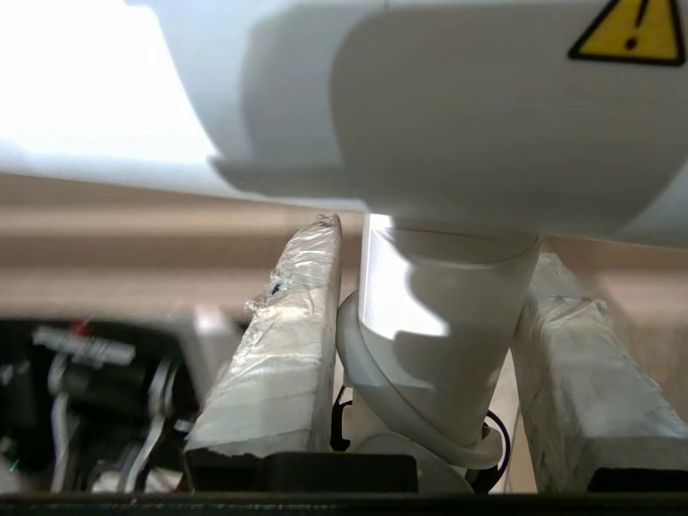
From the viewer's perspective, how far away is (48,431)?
74.2cm

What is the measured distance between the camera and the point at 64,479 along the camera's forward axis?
754 mm

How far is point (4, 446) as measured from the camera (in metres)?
0.736

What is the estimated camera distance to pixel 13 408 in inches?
28.51

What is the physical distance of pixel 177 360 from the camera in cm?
63.0

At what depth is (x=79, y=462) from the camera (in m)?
0.760

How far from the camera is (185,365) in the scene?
0.632 m

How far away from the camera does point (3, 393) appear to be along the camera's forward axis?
2.337ft

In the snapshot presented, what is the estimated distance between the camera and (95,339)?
2.090 ft
